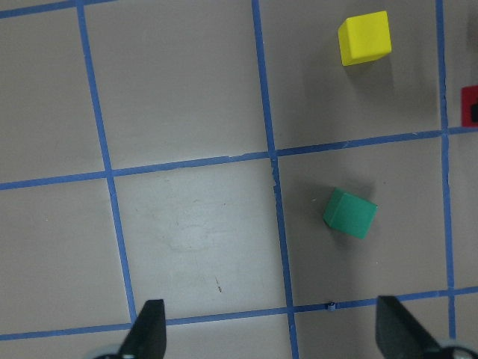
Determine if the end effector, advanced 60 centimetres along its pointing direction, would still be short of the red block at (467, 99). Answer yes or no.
no
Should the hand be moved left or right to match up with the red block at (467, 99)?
Right, that's it.
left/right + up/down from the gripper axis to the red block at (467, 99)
It's 24.7 centimetres to the right and 12.4 centimetres up.
